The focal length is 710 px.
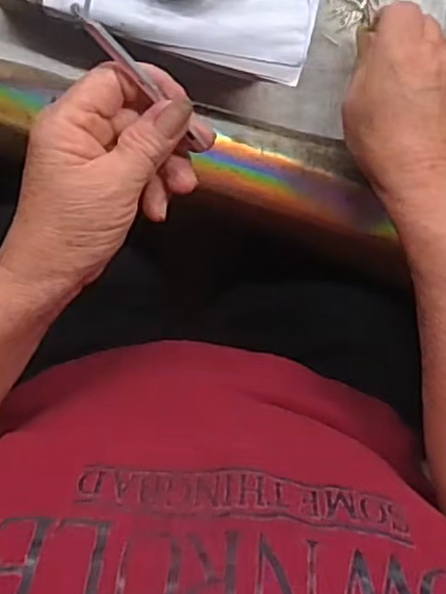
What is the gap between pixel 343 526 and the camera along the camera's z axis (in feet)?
0.923

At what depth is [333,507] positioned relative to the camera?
0.951 feet

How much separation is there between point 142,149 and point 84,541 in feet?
0.518

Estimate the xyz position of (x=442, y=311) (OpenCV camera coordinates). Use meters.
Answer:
(0.108, 0.006, 0.356)

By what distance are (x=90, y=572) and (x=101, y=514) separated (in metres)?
0.024

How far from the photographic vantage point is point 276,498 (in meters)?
0.290

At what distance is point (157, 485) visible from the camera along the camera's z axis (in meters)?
0.295

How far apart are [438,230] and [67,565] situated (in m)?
0.222

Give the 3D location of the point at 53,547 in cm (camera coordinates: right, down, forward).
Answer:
(-5.8, 8.4, 26.3)

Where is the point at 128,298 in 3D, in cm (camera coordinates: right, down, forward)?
(-6.9, -0.1, 52.8)

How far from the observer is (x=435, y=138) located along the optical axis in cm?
35.7

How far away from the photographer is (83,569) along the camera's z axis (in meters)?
0.258

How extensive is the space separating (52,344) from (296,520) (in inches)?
11.53

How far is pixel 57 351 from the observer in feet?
1.741

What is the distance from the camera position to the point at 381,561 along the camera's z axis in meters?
0.269

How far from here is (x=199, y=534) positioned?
0.274m

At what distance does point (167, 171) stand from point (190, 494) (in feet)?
0.474
